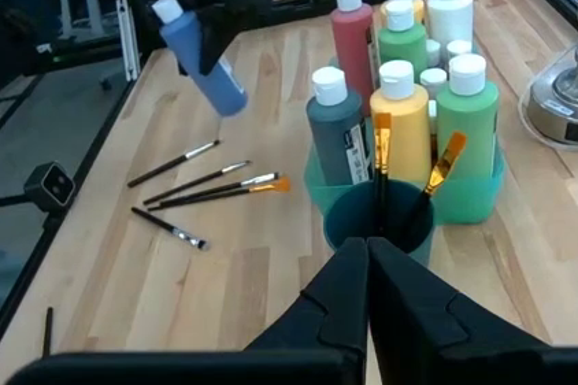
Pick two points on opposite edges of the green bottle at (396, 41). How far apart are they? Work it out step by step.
Real span ≈ 4.7 cm
Edges: (378, 41), (425, 41)
Span in the image = 425 − 378 = 47 px
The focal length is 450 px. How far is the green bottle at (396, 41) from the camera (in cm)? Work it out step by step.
Depth = focal length × real span ÷ span in the image = 450 × 4.7 ÷ 47 = 45.0 cm
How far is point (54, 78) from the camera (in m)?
3.020
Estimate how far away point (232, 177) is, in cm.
55.5
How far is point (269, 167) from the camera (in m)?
0.556
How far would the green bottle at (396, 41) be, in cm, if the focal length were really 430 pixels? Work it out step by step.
Depth = focal length × real span ÷ span in the image = 430 × 4.7 ÷ 47 = 43.0 cm
